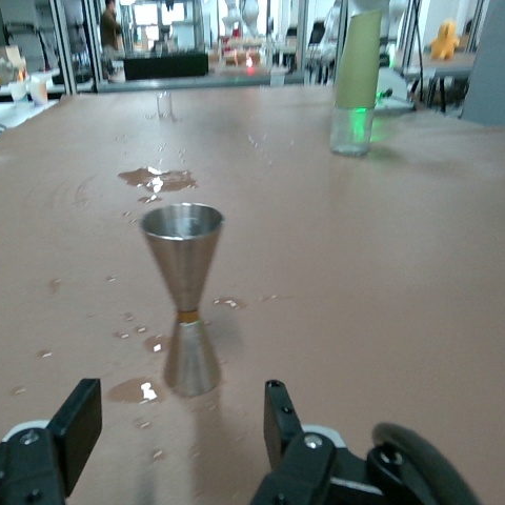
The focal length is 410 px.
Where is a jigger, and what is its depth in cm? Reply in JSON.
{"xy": [190, 241], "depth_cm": 21.8}
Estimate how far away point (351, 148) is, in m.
0.762
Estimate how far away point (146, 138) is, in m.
0.963
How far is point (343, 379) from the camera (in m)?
0.276
